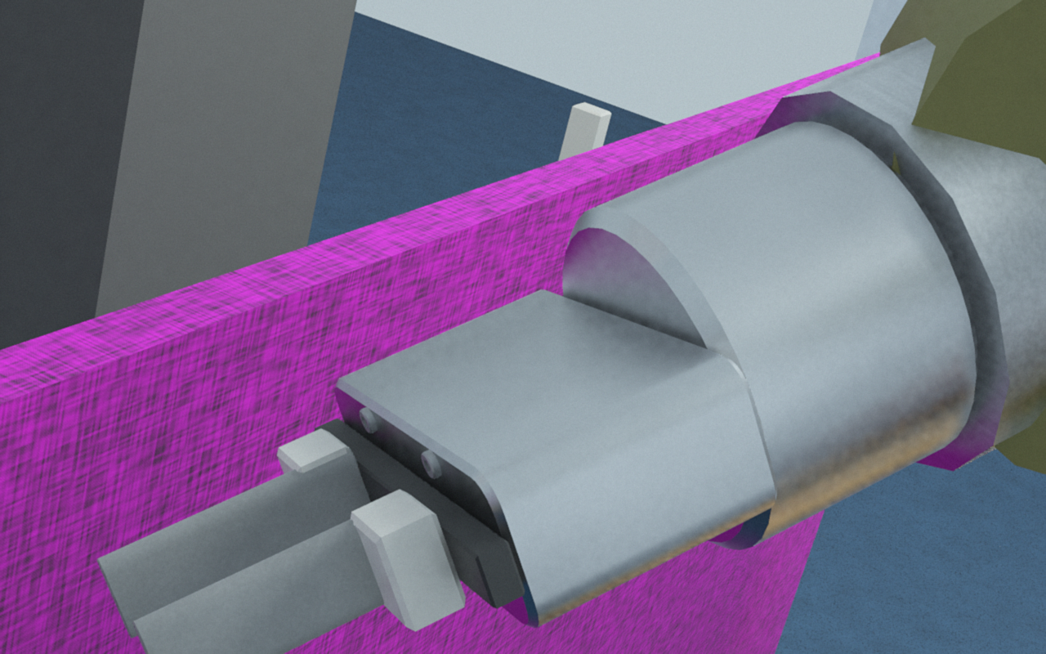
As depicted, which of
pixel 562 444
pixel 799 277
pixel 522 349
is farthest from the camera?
pixel 522 349

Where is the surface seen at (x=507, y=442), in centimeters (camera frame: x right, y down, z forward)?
(-0.3, 1.9, 27.3)

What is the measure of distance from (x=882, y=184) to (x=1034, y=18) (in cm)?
3.9

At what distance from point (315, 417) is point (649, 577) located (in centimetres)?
52.0

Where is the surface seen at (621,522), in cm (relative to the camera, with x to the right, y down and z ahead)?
(1.6, 3.2, 27.2)

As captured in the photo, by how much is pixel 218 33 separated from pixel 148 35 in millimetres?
119

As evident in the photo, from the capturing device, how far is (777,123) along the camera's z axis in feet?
1.121

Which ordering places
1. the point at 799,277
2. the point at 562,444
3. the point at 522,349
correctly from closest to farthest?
1. the point at 562,444
2. the point at 799,277
3. the point at 522,349

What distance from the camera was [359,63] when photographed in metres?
5.286

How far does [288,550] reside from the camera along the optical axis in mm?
277

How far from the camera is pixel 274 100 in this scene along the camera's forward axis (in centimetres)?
192.8

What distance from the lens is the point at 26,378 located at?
0.403 metres

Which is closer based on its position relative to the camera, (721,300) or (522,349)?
(721,300)

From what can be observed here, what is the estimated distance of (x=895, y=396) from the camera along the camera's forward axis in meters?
0.300

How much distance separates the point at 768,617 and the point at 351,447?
1.197 meters

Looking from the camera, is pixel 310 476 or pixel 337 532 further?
pixel 310 476

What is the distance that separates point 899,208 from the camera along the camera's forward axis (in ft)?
0.988

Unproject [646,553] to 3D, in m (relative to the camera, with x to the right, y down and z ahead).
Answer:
(0.020, 0.037, 0.275)

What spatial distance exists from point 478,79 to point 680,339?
5.234m

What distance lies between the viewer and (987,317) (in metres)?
0.302

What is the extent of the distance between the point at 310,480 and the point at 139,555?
3.4cm

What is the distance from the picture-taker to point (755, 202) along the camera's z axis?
0.301 m

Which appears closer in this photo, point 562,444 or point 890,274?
point 562,444
